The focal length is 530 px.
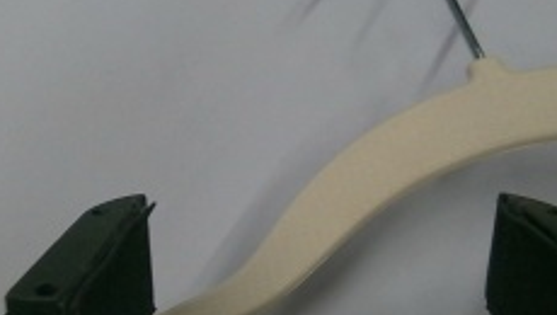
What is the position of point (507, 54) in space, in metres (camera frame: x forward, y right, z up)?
(0.160, 0.068, 0.030)

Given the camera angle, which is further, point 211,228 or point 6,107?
point 6,107

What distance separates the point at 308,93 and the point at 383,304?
66mm

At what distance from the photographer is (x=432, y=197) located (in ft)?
0.461

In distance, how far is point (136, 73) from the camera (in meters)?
0.169

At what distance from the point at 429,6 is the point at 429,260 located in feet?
0.277

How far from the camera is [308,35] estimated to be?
17.0 cm

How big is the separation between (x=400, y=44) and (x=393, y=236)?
6.3 cm

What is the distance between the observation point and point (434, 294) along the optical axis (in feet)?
0.420

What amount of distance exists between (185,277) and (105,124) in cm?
5.6

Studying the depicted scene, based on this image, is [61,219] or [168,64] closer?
[61,219]

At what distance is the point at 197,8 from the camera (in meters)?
0.180

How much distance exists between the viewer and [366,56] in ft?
0.539

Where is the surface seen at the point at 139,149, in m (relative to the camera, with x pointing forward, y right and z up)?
(0.155, -0.041, 0.002)

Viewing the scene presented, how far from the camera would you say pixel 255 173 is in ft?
0.487

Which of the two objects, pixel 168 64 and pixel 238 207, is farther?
pixel 168 64

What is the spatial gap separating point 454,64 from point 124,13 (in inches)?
4.28

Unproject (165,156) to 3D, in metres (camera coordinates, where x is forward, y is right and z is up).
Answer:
(0.153, -0.033, 0.000)

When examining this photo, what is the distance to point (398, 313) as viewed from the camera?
12.7 centimetres

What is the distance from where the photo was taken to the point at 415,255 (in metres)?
0.133

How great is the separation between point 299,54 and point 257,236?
61 mm
